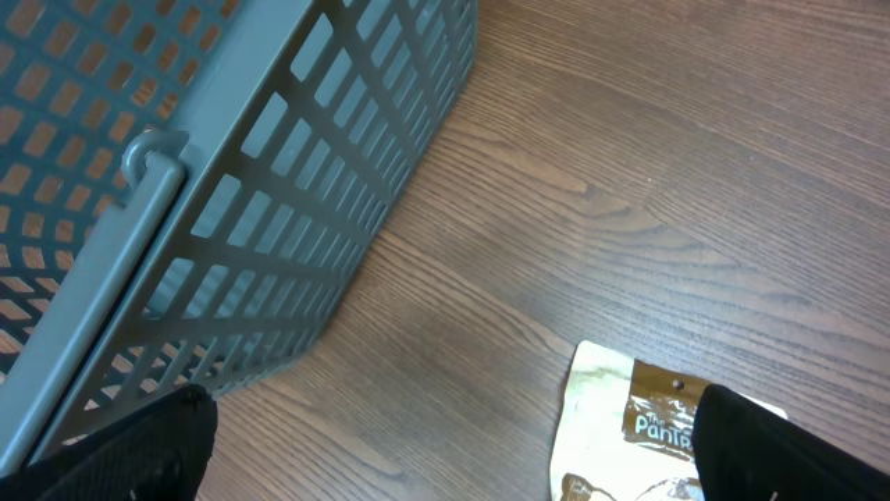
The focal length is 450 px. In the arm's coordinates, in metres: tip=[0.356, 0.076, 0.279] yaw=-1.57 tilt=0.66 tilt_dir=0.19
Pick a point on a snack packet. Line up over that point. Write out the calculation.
Snack packet: at (622, 459)
Spot straight below the gripper: (492, 359)
Error right in the image ~ 0.092 m
Error up in the image ~ -0.068 m
Image right, in the arm's axes = (cos(yaw), sin(yaw)) = (cos(-1.57), sin(-1.57)) = (0.001, -1.000)
Image up, in the arm's axes = (-sin(yaw), cos(yaw)) = (1.000, 0.001)
Move = error right * image right + error up * image up = 0.092 * (0.001, -1.000) + (-0.068) * (1.000, 0.001) = (-0.068, -0.092) m
Target = tip + move = (0.356, 0.076) + (-0.068, -0.092) = (0.288, -0.016) m
Distance to move = sqrt((-0.068)**2 + (-0.092)**2) = 0.114 m
Lined up before moving (within 0.02 m)? 0.114 >= 0.02, so no
